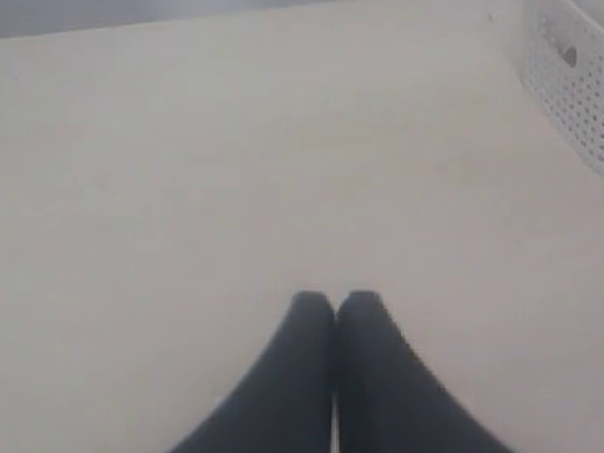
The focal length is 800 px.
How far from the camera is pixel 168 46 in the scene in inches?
26.46

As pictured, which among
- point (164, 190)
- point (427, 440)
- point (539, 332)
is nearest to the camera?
point (427, 440)

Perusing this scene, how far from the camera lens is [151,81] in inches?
24.59

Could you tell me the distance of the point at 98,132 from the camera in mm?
570

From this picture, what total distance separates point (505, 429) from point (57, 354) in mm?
216

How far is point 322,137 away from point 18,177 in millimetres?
201

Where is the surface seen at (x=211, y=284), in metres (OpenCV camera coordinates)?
(-0.048, 0.031, 0.436)

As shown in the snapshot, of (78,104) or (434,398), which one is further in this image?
(78,104)

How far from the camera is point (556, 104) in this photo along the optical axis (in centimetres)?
51.4

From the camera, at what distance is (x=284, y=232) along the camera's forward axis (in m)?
0.464

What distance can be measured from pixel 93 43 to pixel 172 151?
0.205 m

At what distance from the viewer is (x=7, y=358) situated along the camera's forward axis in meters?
0.409

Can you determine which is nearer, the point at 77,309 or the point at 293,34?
the point at 77,309

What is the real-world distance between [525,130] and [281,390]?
0.466 m

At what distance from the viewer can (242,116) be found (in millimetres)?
570

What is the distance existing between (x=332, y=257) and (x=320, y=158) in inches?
3.87

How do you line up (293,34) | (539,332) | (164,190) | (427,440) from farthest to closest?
(293,34) > (164,190) > (539,332) > (427,440)

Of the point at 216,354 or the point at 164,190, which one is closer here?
the point at 216,354

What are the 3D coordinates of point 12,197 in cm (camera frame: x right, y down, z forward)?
(-18.2, -1.9, 51.6)

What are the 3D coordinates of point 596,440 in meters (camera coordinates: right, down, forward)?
(0.123, 0.089, 0.339)

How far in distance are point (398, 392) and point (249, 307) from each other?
1.087ft

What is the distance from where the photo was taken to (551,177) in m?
0.479

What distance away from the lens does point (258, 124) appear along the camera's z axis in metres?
0.560
